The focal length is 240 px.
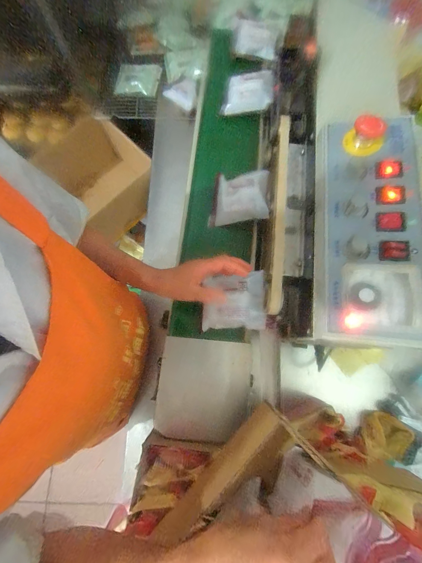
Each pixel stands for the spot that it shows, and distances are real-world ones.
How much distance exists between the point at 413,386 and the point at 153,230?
0.74 m

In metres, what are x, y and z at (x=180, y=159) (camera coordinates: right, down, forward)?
(-0.089, -0.360, 0.722)

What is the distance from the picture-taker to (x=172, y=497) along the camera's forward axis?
33.7 cm

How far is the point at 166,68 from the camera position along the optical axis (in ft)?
2.48

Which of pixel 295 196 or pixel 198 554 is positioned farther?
pixel 295 196

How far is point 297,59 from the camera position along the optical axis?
1.487 feet

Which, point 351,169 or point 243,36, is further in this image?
point 243,36

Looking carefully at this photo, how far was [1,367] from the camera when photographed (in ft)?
0.55

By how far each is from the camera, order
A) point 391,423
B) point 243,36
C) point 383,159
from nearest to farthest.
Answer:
point 383,159
point 391,423
point 243,36

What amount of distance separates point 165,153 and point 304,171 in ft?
1.53

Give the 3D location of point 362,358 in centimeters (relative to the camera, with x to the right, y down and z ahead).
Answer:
(34.5, 17.5, 55.6)

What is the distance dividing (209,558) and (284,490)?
0.12 m

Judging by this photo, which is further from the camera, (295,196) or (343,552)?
(295,196)

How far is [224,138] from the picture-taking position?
1.882 ft

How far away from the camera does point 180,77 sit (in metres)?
0.75

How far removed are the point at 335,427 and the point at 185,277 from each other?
38.8cm

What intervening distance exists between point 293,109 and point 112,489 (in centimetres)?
81.9

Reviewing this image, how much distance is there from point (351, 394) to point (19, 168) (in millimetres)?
698

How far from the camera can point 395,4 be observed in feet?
2.80

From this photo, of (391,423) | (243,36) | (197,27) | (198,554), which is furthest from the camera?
(197,27)

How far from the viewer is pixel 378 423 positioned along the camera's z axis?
20.50 inches

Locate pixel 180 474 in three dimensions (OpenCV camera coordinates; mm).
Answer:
(-43, 270, 341)

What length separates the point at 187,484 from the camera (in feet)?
1.10
